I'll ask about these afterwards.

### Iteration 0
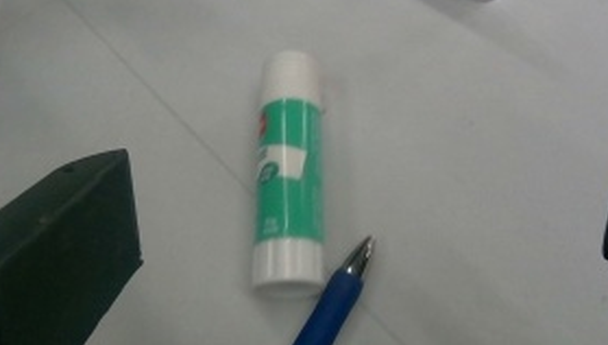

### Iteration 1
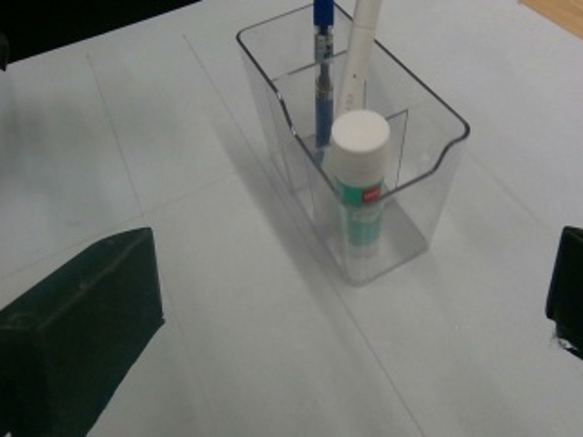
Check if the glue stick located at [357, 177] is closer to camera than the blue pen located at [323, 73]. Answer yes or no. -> yes
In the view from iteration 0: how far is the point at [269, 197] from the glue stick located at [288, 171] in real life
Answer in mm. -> about 12 millimetres
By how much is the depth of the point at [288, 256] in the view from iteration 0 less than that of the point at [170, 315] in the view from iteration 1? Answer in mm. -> 88 millimetres
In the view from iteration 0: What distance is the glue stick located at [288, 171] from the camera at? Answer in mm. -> about 172 millimetres
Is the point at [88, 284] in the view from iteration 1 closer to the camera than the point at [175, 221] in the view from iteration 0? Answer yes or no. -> yes
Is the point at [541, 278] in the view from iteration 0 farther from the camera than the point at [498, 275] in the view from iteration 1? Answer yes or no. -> no
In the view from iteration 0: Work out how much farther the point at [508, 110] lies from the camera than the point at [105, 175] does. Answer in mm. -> about 120 millimetres
